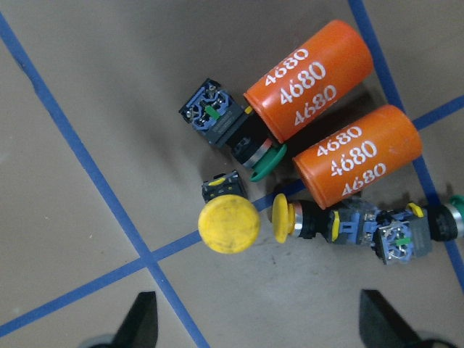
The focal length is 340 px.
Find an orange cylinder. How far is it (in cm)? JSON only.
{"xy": [382, 141], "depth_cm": 22.8}
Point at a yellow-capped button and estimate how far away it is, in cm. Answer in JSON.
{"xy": [229, 224], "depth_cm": 20.5}
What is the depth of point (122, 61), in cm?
25.4
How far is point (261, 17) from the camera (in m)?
0.250
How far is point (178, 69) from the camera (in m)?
0.256
